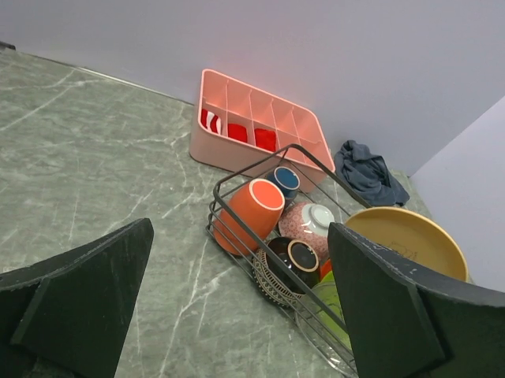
Query: I need to know whether the orange mug near (256, 202) is less than 10 cm from the hand's fingertips. True or false?
Result: False.
Query: I need to know whether the pinkish speckled bowl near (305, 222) is less than 30 cm from the hand's fingertips. True or false?
Result: False.
Query: I need to know whether the tan plate near (402, 230) is less than 21 cm from the hand's fingertips. True or false?
Result: False.
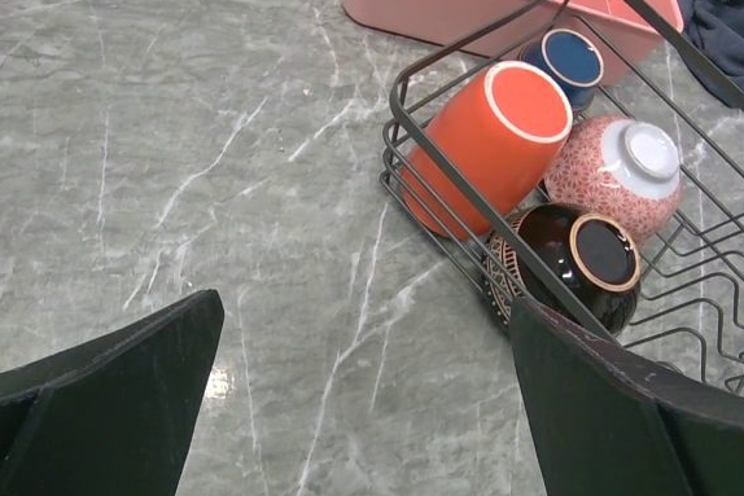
Query: I need to know whether the tray near (742, 325) is less than 27 cm from the hand's fingertips. True or false?
Result: False.
Query: I need to know whether the cup near (565, 55) is less than 20 cm from the hand's fingertips. True or false?
Result: False.
